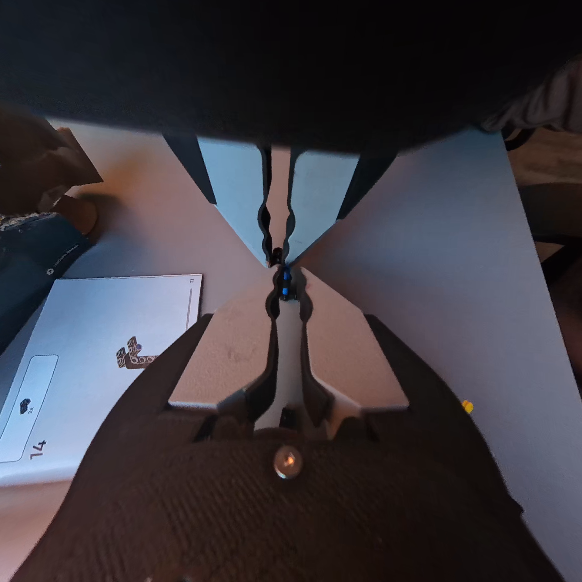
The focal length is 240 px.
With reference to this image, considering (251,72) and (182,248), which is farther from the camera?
(182,248)

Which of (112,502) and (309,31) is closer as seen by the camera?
(309,31)

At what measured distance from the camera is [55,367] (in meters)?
0.149

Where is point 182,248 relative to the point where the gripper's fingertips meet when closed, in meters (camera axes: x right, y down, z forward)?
(-0.084, -0.018, 0.038)

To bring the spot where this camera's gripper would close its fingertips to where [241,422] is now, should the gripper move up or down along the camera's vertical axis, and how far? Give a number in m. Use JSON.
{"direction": "down", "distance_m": 0.053}

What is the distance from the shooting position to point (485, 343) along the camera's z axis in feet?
0.555

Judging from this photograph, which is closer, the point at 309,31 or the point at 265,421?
the point at 309,31

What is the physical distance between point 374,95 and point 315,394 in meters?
0.068

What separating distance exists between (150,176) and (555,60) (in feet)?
0.843

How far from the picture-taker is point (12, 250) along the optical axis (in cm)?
14.1

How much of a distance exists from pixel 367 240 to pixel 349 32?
18.8cm

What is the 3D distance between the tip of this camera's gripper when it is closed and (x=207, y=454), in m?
0.114

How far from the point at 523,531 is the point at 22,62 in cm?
9.6

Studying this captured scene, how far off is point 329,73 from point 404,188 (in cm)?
21.2

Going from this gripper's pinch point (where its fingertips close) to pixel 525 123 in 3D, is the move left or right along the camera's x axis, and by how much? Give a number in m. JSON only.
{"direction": "right", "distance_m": 0.234}

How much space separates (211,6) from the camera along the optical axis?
0.071ft

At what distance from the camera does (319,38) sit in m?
0.023

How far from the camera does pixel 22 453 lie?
0.131m

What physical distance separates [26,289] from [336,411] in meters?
0.204

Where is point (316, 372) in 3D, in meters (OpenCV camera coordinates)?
(0.008, 0.024, 0.072)

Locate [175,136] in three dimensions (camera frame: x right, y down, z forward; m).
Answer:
(-0.045, -0.059, 0.094)

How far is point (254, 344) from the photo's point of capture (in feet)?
0.268

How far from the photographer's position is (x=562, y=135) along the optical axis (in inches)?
55.37

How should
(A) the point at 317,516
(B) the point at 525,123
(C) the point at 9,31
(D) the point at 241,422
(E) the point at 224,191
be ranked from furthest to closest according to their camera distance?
(B) the point at 525,123, (E) the point at 224,191, (D) the point at 241,422, (A) the point at 317,516, (C) the point at 9,31

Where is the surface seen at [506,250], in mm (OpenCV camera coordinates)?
(179, -33, 203)

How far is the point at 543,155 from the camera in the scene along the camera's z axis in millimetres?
1316

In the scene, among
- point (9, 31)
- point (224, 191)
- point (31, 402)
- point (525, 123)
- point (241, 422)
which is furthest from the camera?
point (525, 123)
